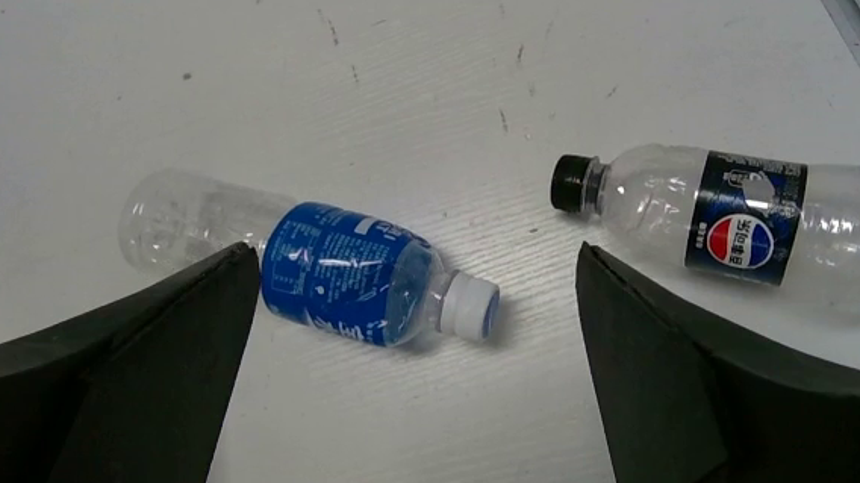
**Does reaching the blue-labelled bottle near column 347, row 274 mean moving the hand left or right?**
I'm going with left.

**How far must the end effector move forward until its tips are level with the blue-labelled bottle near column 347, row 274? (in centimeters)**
About 6.8 centimeters, forward only.

